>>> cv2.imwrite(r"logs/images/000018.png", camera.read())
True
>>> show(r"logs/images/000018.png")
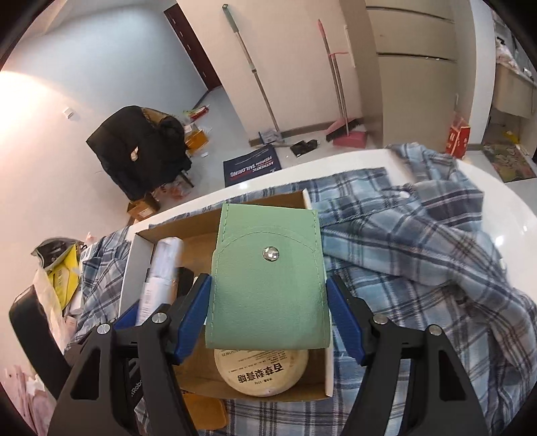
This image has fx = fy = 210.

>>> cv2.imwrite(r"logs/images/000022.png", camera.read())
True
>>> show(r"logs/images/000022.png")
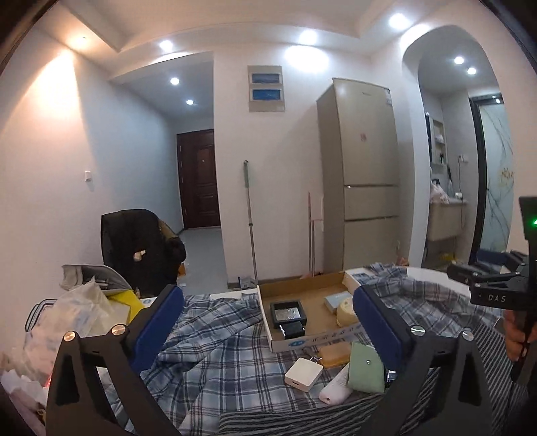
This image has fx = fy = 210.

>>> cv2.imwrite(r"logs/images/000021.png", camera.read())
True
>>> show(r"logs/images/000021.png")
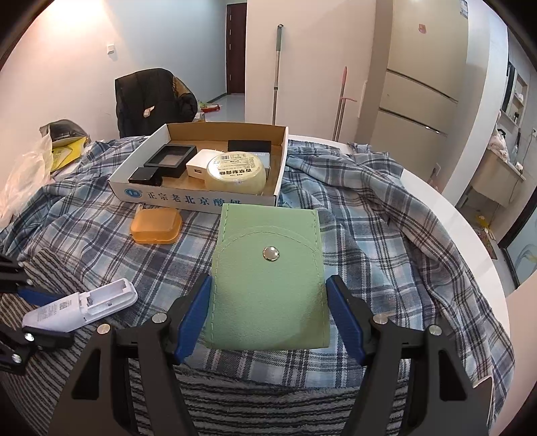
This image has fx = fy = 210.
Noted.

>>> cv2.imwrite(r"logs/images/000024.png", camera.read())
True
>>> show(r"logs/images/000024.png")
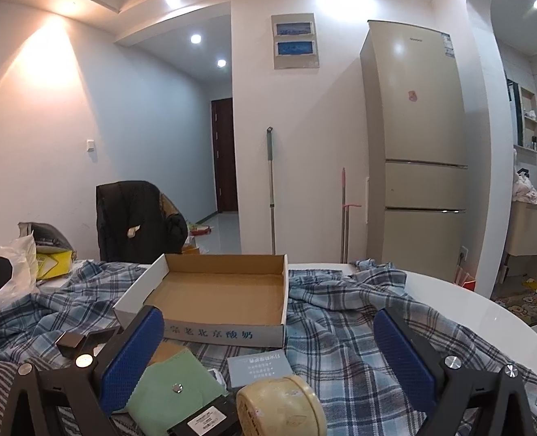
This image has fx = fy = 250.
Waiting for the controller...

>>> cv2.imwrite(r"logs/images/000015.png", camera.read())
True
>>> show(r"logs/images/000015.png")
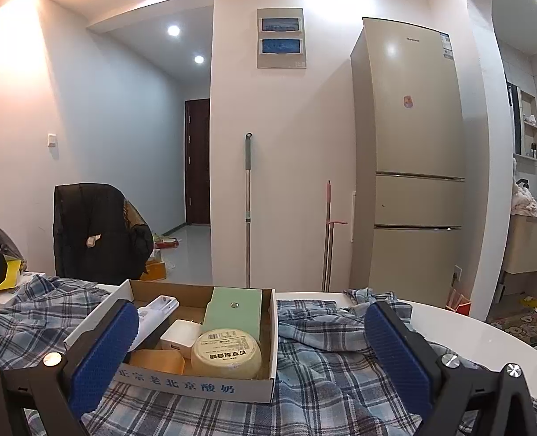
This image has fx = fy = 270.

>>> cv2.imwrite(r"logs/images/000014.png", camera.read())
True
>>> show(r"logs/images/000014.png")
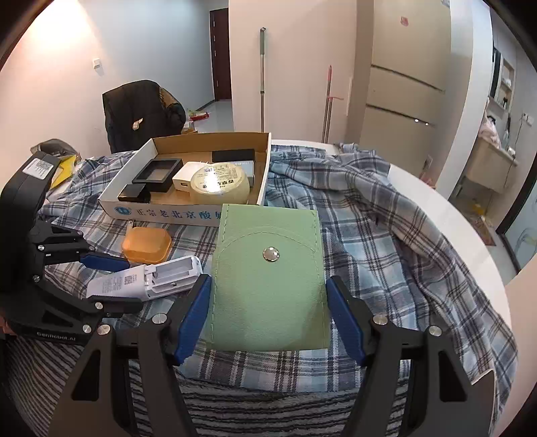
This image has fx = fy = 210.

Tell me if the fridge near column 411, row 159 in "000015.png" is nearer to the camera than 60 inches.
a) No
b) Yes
b)
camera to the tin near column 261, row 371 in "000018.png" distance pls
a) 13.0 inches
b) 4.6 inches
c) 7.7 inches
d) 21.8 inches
b)
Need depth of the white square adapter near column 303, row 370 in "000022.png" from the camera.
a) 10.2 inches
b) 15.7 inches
a)
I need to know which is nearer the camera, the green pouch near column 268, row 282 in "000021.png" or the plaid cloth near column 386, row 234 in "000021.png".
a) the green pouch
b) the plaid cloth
a)
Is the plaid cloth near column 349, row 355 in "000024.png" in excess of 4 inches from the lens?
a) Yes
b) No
a)
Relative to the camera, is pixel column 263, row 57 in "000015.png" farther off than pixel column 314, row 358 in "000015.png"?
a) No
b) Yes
b)
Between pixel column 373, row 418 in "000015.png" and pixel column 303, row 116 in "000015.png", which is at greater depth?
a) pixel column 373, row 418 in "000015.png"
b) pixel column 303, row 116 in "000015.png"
b)
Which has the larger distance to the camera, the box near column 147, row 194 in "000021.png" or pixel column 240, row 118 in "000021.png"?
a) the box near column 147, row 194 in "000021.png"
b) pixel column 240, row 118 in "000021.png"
b)
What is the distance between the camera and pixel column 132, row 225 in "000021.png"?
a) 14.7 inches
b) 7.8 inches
b)
